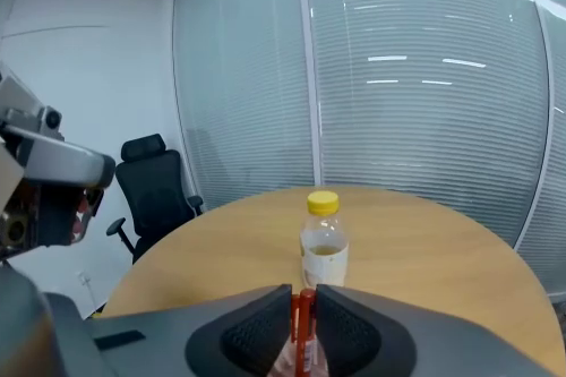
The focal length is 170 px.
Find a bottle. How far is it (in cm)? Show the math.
Pixel: (324, 241)
Edges: (300, 240), (345, 236)
Size in the image = sqrt((345 - 300)^2 + (240 - 236)^2) = 45 px
Actual size: about 6.2 cm
Depth = focal length * actual size / size in the image = 170 * 6.2 / 45 = 23.4 cm
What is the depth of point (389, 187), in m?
0.746
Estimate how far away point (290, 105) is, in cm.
78.7
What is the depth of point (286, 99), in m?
0.779
